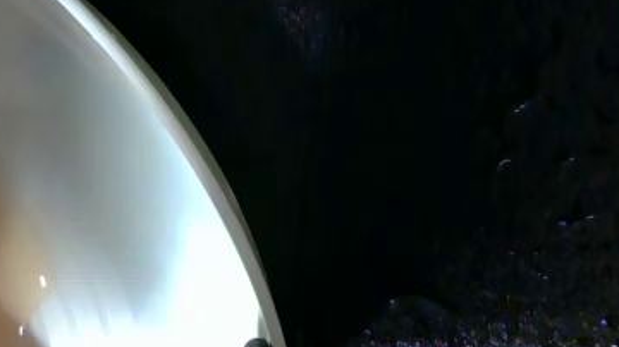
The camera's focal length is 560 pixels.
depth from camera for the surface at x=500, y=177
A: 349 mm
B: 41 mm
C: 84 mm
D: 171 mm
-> C
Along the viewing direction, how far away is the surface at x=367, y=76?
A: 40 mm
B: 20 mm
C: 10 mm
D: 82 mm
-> D
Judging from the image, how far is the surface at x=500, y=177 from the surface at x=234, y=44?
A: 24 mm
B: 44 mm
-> B
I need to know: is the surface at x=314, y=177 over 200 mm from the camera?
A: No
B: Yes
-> A
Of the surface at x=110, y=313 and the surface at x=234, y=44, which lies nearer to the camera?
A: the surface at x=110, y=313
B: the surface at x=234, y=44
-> B
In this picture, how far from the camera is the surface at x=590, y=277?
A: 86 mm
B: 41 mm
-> A
